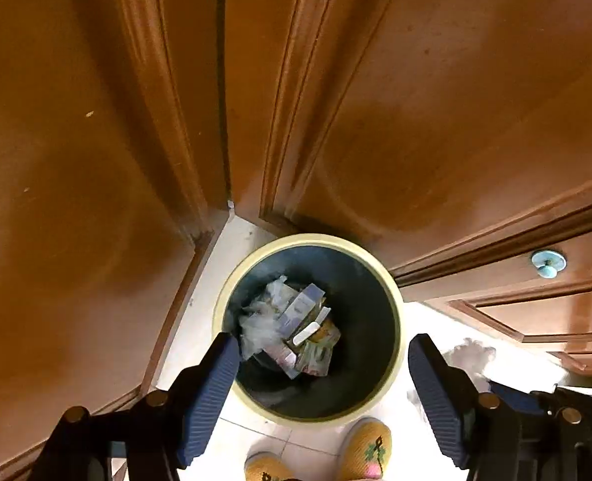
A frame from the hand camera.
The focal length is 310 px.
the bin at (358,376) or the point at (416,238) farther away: the bin at (358,376)
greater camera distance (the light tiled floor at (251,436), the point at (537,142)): the light tiled floor at (251,436)
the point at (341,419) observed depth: 31.7 cm
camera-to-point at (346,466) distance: 48.1 cm
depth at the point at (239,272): 33.7 cm
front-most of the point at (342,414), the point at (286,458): the point at (342,414)
